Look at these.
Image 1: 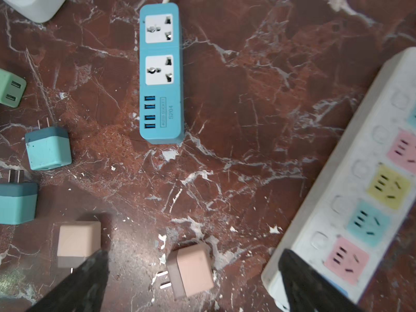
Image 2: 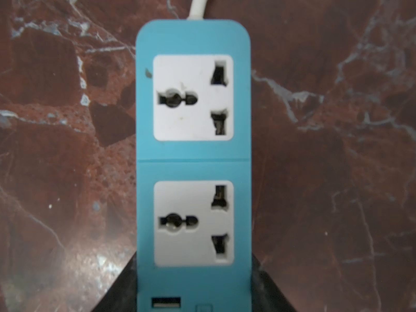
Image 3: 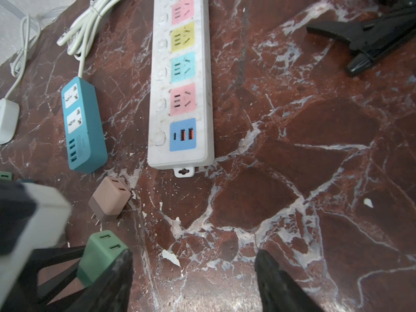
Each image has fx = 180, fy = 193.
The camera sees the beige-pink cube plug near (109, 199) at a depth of 22.3 cm.
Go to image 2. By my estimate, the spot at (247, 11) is 10.9 cm from the camera.
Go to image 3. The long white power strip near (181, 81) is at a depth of 21.8 cm.
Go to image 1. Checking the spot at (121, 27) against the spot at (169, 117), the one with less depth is the spot at (169, 117).
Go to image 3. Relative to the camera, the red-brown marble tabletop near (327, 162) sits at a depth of 18.1 cm.
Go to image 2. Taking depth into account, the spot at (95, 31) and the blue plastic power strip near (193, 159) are 9.7 cm apart.
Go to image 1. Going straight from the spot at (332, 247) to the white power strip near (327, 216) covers 3.0 cm.
